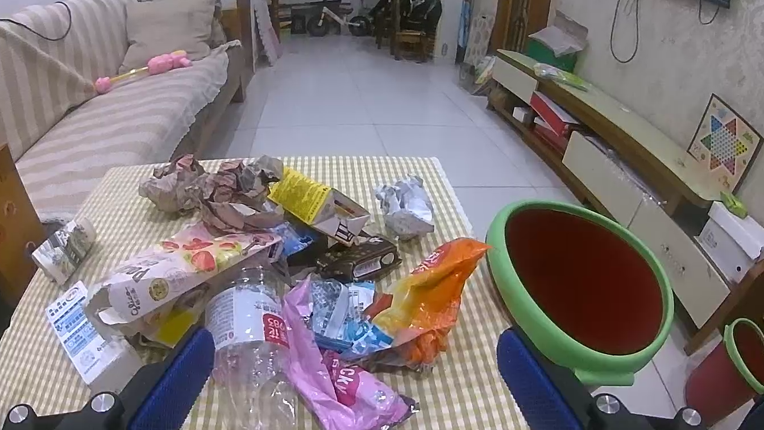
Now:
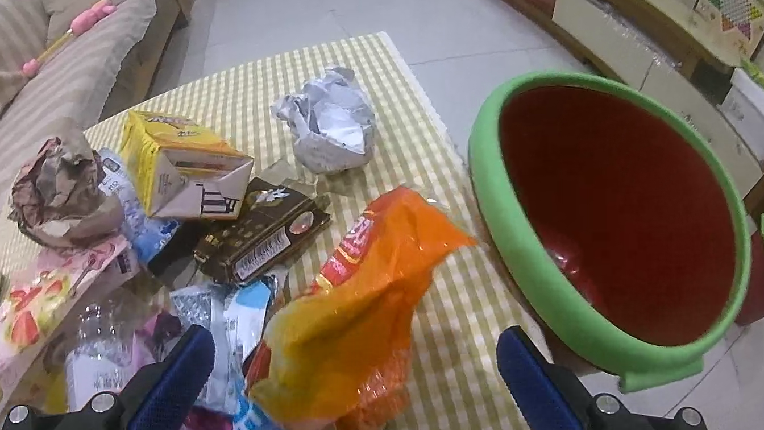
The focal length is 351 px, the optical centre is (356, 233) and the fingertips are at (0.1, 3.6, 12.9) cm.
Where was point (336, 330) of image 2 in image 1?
[431, 284]
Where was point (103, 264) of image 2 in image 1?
[266, 244]
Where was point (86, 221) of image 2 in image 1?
[262, 214]
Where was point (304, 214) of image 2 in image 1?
[390, 254]
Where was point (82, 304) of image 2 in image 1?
[246, 261]
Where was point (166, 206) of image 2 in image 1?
[320, 223]
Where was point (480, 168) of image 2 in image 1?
[492, 247]
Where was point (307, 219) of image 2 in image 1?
[390, 257]
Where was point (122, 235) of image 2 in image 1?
[277, 233]
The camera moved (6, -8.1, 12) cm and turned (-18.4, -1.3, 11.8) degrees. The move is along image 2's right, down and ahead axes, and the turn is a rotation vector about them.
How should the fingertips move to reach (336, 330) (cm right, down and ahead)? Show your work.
Match in image 1: (431, 284)
Lens distortion: small
Corrected for the turn = (431, 284) rotated by (18.4, 1.3, -11.8) degrees = (438, 153)
Parallax in y = 153 − 330 = -177 px
Pixels from centre = 153 − 233 = -80 px
Depth = (focal length × move down − pixels from centre × move ahead) / parallax = (351 × (-8.1) − (-80) × 12) / (-177) = (-2843.1 − (-960)) / (-177) = -1883.1 / (-177) = 10.6 cm
Right of the camera = (x − centre x) × depth / focal length = (336 − 356) × 10.6 / 351 = -0.6 cm
Down from the camera = (y − centre y) × depth / focal length = (330 − 233) × 10.6 / 351 = 2.9 cm
Offset = (right, down, depth) − fingertips = (-0.6, 2.9, 10.6) − (0.1, 3.6, 12.9) = (-0.7, -0.7, -2.3) cm
Is that point where the fingertips would close? maybe
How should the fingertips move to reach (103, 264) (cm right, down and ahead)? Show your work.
Match in image 1: (266, 244)
Lens distortion: too large to triangulate
Depth by eye ≈ 14.7 cm
Right of the camera ≈ -13.2 cm
Down from the camera ≈ 1.6 cm
Offset = (right, down, depth) − fingertips = (-13.2, 1.6, 14.7) − (0.1, 3.6, 12.9) = (-13.3, -2.0, 1.8) cm
Is that point where the fingertips would close? no
